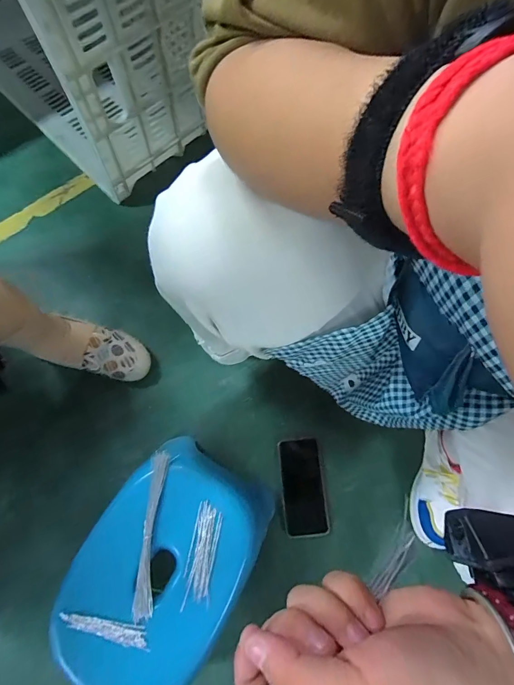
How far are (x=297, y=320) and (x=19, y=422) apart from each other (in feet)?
1.98

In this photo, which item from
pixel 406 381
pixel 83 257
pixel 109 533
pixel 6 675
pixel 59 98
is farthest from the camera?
pixel 59 98

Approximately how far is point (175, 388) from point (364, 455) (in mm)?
388

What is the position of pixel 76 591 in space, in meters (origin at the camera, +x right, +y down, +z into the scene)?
(-0.221, 0.305, 0.423)

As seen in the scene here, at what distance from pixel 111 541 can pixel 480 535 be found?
0.43 m

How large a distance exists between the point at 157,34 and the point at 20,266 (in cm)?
51.8

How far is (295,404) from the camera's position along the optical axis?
68.7cm

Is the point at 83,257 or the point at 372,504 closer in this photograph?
the point at 372,504

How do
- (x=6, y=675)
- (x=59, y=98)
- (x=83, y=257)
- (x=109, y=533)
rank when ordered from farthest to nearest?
(x=59, y=98) → (x=83, y=257) → (x=6, y=675) → (x=109, y=533)

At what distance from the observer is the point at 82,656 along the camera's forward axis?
1.306 feet

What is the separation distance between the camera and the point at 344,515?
0.64 m

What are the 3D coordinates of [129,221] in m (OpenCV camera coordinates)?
(-0.293, -0.279, 0.794)

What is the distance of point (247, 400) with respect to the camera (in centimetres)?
68.6

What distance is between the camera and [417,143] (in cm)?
8.4

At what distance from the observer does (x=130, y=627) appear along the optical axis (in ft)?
1.35

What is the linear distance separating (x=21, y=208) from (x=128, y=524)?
76.1 cm

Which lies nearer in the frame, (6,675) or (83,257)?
(6,675)

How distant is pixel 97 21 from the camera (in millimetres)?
520

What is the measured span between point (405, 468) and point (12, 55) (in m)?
1.41

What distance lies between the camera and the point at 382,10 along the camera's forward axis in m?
0.15

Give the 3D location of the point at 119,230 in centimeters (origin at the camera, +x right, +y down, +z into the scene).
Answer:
(-31.2, -25.6, 78.6)

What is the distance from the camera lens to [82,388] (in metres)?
0.68

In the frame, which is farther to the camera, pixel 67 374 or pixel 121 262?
pixel 121 262
